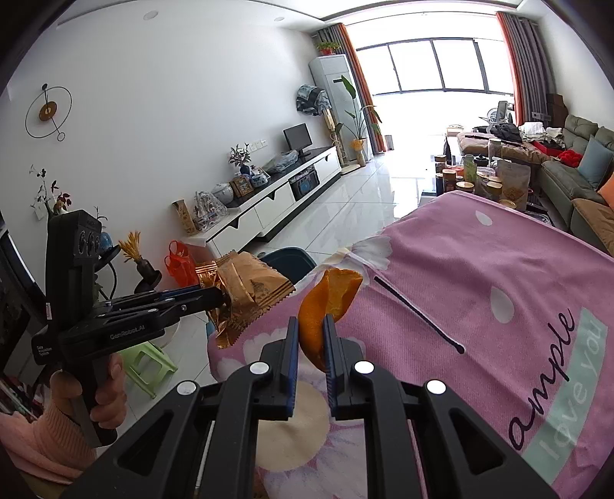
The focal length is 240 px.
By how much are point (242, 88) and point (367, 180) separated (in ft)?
5.639

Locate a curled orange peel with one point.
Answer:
[326,303]

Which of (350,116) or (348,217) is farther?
(350,116)

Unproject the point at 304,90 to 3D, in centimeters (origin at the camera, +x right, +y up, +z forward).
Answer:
(-6.0, 224.8, 241.2)

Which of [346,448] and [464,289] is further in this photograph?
[464,289]

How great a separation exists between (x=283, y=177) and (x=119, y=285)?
161.0 centimetres

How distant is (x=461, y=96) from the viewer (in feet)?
9.040

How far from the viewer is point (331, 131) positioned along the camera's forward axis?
8.975 feet

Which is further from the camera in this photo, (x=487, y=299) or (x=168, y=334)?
(x=168, y=334)

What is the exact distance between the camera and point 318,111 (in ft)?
8.503

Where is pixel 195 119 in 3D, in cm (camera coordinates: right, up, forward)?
(-95.0, 122.5, 153.4)

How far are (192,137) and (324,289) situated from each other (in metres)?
2.011

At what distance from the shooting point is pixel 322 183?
2.472m

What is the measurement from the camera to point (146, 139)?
4.103 feet

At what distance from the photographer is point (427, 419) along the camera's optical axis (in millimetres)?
62

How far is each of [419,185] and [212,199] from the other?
194.2cm

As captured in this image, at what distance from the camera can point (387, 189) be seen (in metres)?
2.212

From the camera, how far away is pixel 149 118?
121.4 cm
